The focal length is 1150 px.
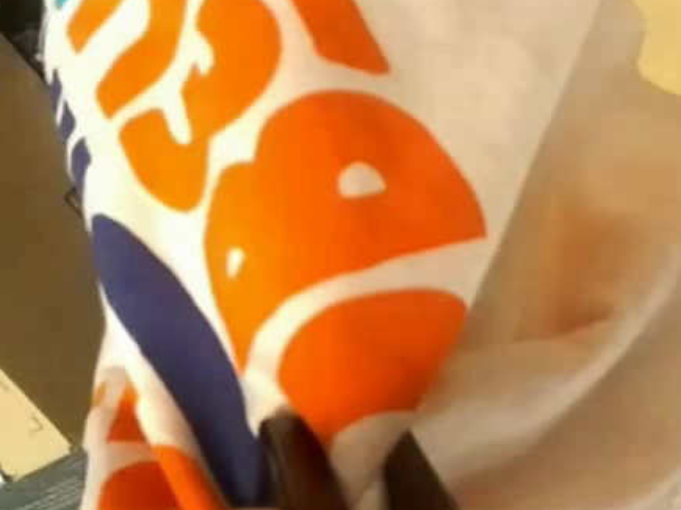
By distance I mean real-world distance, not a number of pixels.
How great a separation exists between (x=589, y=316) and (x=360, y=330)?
0.044 m

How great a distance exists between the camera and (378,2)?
175 millimetres

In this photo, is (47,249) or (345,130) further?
(47,249)

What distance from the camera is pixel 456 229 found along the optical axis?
169 millimetres

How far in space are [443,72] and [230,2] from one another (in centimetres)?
3.4

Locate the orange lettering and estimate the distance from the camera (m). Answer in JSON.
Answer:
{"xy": [290, 191], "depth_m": 0.170}

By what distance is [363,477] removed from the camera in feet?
0.518

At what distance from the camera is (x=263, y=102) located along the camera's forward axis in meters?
0.174

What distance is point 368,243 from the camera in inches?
6.54

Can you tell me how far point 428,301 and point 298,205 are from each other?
23 millimetres

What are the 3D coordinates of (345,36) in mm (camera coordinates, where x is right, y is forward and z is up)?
(0, 174, 32)

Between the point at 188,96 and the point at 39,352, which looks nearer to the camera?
the point at 188,96

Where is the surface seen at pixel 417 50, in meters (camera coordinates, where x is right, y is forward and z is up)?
(0.010, 0.174, 0.029)

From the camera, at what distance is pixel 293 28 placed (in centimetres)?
17.5

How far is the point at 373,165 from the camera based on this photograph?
0.556ft

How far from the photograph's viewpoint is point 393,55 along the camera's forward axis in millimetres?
174

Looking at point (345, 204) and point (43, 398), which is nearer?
point (345, 204)

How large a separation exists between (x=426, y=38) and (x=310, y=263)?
3.7 centimetres
